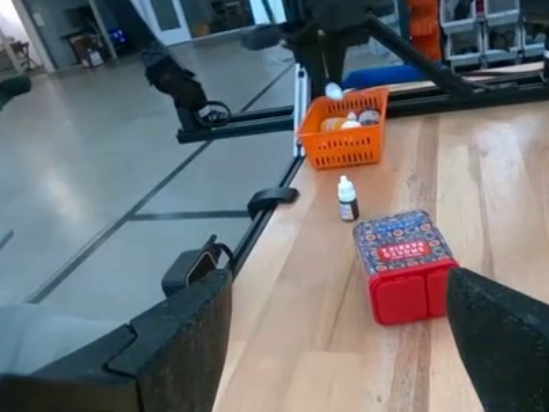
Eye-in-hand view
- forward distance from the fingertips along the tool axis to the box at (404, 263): 189 millimetres
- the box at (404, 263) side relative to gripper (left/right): right
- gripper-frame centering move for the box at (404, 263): right 68 millimetres / down 92 millimetres
